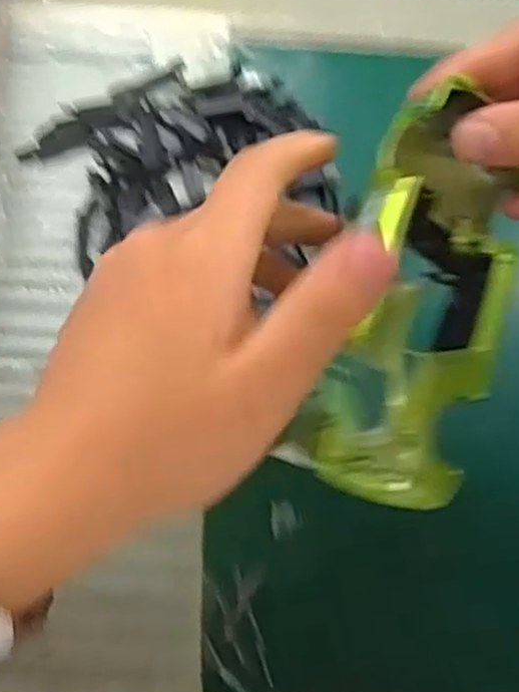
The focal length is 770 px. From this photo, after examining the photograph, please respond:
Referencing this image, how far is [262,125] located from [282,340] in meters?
0.180

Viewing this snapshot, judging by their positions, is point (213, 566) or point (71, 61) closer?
point (213, 566)

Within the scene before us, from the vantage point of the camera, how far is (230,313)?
21.1 cm

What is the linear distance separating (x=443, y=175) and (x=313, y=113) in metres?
0.121

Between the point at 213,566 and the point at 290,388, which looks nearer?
the point at 290,388

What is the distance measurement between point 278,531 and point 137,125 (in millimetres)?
190

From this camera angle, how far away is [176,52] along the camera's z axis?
373mm

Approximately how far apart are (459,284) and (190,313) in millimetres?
111

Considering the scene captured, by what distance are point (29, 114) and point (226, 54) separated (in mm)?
106

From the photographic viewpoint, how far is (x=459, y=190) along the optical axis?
10.83 inches

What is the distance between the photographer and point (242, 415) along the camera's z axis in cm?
21.1

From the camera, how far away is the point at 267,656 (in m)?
0.308

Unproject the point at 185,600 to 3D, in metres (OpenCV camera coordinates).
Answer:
(-0.030, 0.094, 0.307)

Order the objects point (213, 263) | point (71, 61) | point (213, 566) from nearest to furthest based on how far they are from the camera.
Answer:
1. point (213, 263)
2. point (213, 566)
3. point (71, 61)

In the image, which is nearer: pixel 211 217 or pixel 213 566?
pixel 211 217

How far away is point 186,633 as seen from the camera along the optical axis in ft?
0.994

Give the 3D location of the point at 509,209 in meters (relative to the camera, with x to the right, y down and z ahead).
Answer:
(0.084, -0.049, 0.276)

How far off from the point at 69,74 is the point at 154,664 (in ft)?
0.851

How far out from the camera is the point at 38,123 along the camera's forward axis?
1.115 ft

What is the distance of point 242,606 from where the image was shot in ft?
1.019

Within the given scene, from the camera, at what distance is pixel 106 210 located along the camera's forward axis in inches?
13.22

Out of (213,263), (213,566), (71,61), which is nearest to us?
(213,263)

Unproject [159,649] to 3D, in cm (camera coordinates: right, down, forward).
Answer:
(-3.9, 11.0, 29.9)
